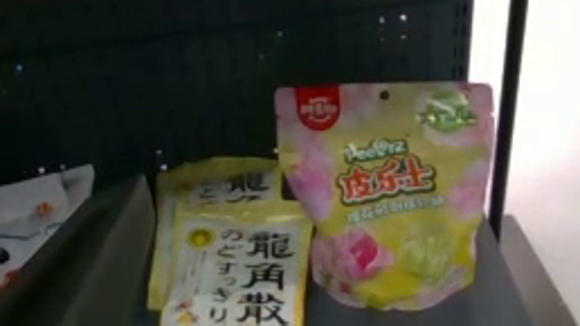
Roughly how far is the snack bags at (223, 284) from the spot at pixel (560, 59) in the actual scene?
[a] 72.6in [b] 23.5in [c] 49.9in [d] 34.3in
[c] 49.9in
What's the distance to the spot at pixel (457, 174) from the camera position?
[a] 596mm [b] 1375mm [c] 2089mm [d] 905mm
[a] 596mm
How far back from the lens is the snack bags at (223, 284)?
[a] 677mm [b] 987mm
[a] 677mm
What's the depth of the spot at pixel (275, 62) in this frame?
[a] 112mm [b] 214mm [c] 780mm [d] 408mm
[c] 780mm
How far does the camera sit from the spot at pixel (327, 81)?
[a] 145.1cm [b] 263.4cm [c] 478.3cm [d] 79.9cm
[d] 79.9cm
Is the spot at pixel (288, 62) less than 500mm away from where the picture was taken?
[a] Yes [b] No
[b] No
